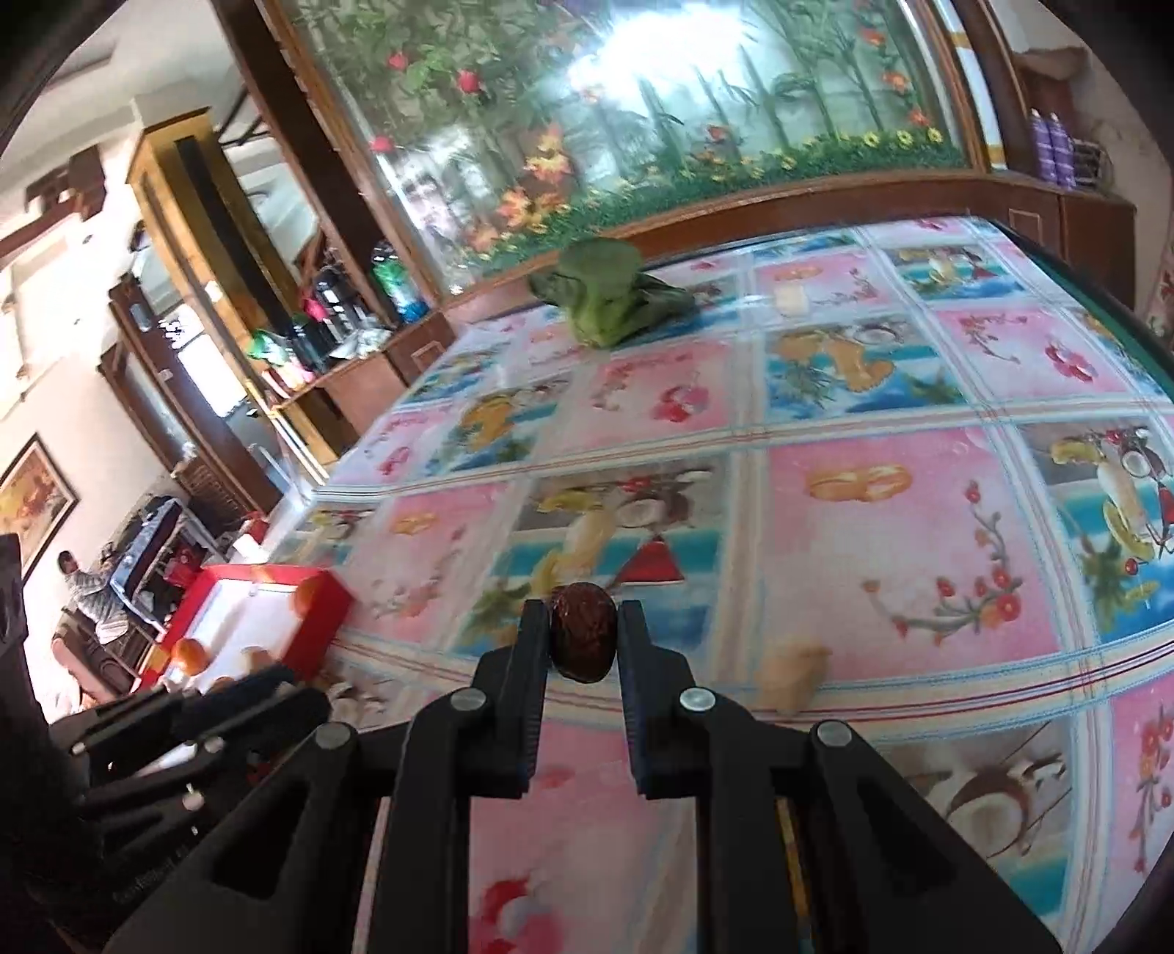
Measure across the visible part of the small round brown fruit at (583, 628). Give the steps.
Actual size ≈ 2.7 cm
Edge pixels: (583, 582), (583, 682)
Apparent size = 682 - 582 = 100 px
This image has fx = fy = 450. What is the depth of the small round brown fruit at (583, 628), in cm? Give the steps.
Distance from the camera = focal length × actual size / apparent size = 450 × 2.7 / 100 = 12.2 cm
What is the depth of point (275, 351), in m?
1.575
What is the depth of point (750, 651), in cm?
15.0
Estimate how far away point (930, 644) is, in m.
0.116
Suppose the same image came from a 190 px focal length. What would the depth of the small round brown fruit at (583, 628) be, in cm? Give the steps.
Distance from the camera = focal length × actual size / apparent size = 190 × 2.7 / 100 = 5.1 cm
